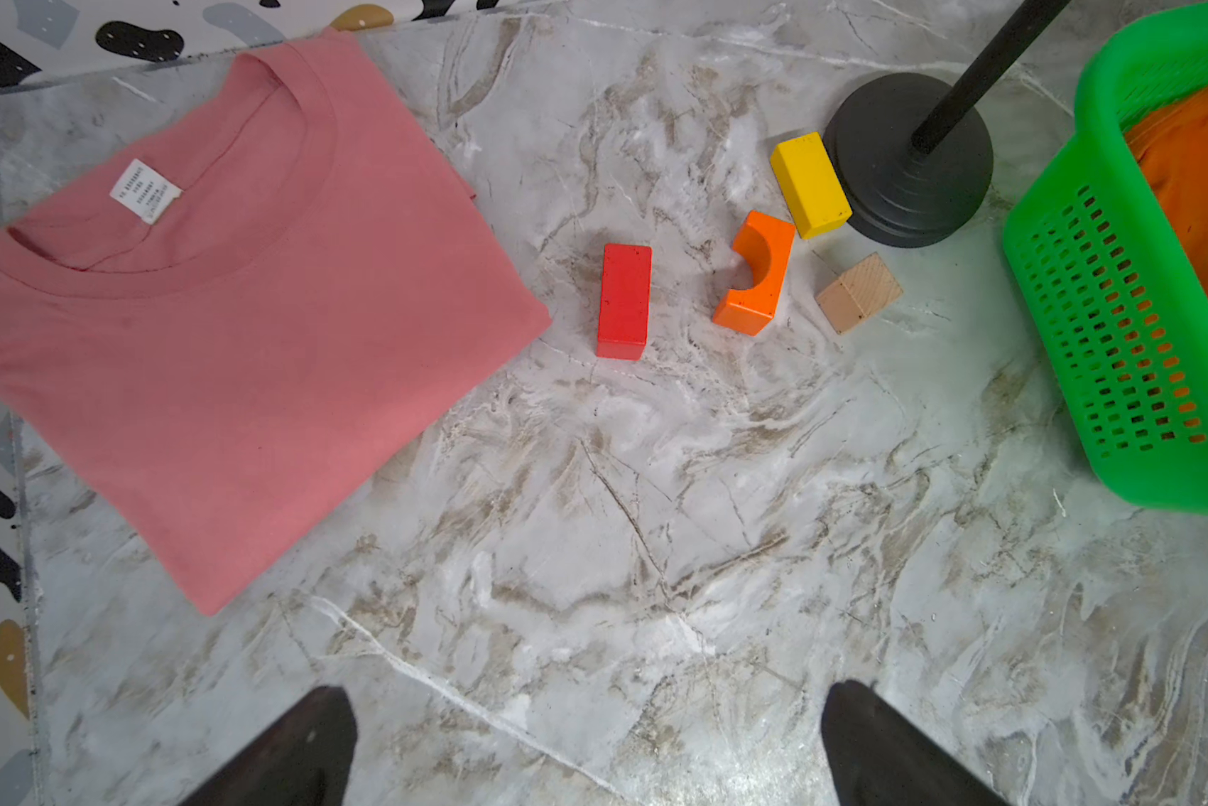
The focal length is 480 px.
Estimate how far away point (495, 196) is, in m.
0.315
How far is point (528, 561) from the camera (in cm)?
28.5
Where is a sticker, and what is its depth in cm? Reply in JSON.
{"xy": [143, 191], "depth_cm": 29.6}
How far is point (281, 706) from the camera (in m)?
0.267
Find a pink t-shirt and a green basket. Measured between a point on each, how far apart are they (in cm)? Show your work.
Pink t-shirt: at (229, 351), depth ≈ 29.1 cm
Green basket: at (1138, 321), depth ≈ 24.9 cm
Difference in the image plane ≈ 50.7 cm
Depth difference = 29.1 - 24.9 = 4.2 cm
Distance = √(difference in the image plane² + depth difference²) = √(50.7² + 4.2²) = 50.9 cm
